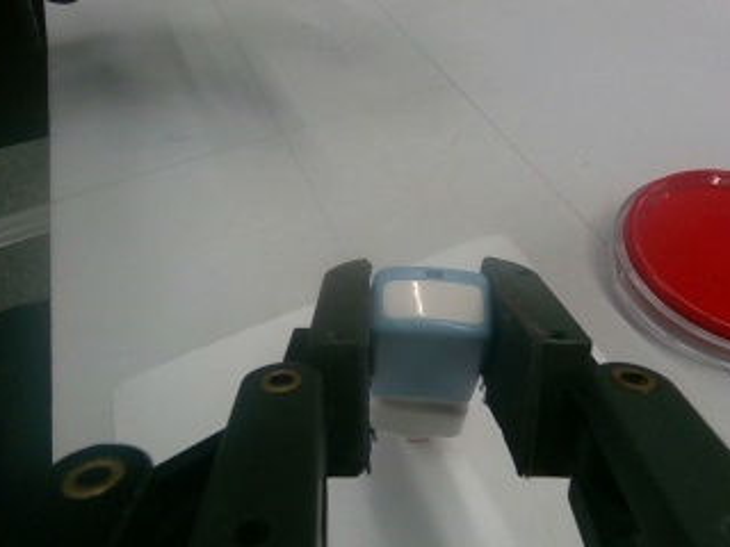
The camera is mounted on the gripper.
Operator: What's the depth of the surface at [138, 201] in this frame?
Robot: 21.9 centimeters
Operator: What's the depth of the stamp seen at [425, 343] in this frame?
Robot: 7.8 centimeters
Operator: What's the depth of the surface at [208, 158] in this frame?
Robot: 23.3 centimeters
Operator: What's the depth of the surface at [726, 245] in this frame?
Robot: 16.5 centimeters
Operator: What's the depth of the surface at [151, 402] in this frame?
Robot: 15.9 centimeters
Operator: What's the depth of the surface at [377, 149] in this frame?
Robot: 22.8 centimeters
